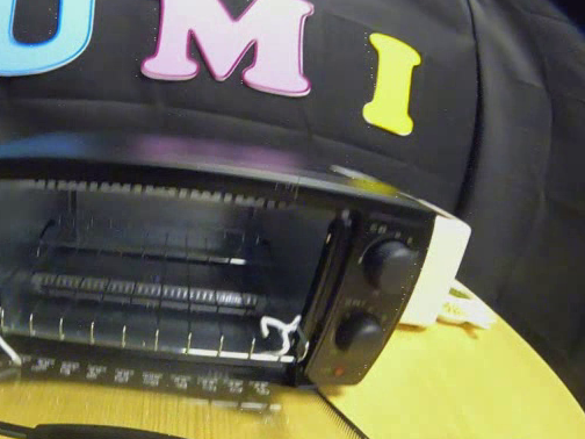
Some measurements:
1. How far away does pixel (407, 101) sit from the point where this was shot in centimeters? Roughly is fine.
about 93 centimeters
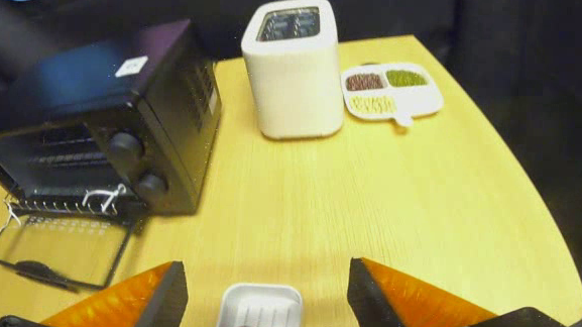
2. How far away does pixel (498, 202) sit from the point where this was shot in centimeters? Roughly is fine.
about 33 centimeters
